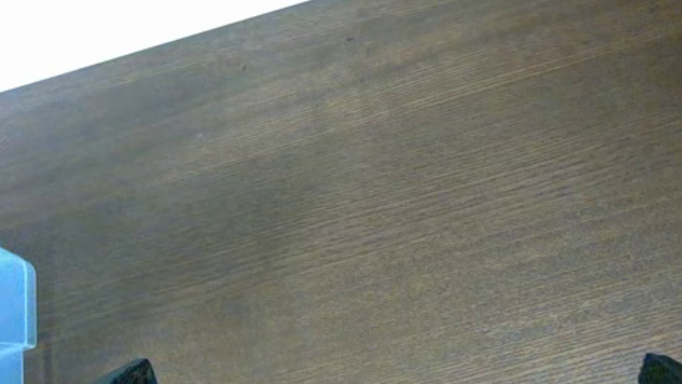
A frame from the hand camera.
Operator: Camera-to-point at (672, 262) range?
Robot: 28.9 cm
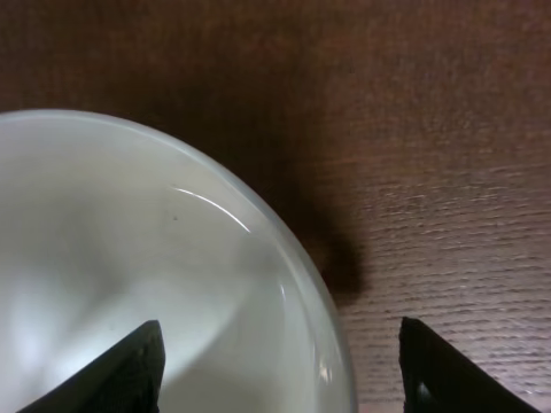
Operator: Camera-to-point at (84, 318) range?
Robot: 12.4 cm
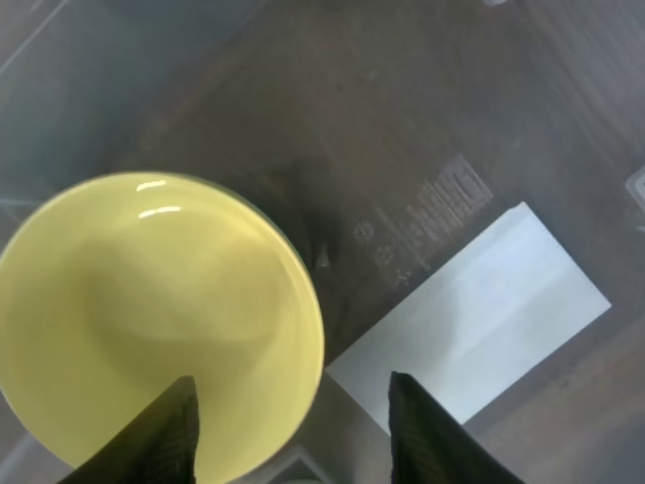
Operator: Camera-to-point at (137, 381) range?
Robot: 18.9 cm
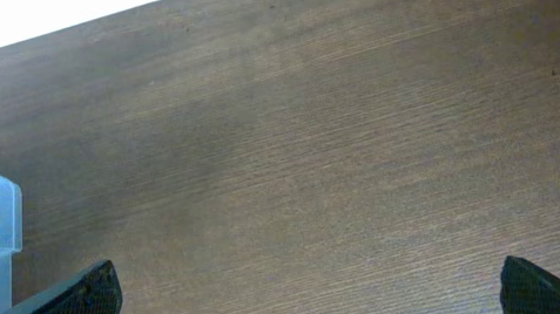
Operator: Camera-to-point at (493, 216) range?
Robot: 29.6 cm
